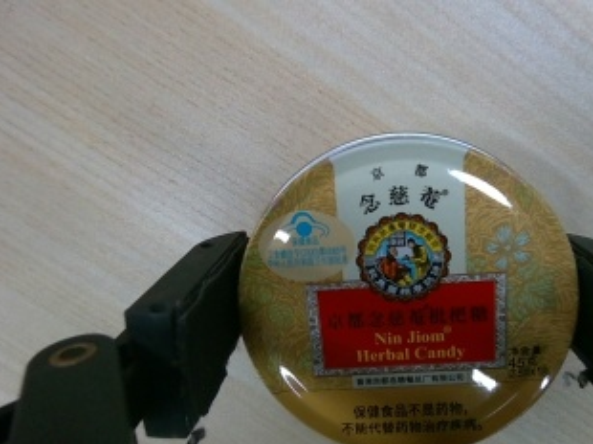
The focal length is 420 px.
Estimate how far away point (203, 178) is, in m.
0.105
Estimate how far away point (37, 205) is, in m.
0.108
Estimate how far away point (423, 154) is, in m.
0.068
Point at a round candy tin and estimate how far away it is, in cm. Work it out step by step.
Position in the image: (410, 286)
Edges: (260, 222), (558, 371)
Apparent size = √((558 − 260)² + (371 − 222)²) = 333 px
Physical size ≈ 5.9 cm
Distance = focal length × physical size ÷ apparent size = 420 × 5.9 ÷ 333 = 7.4 cm
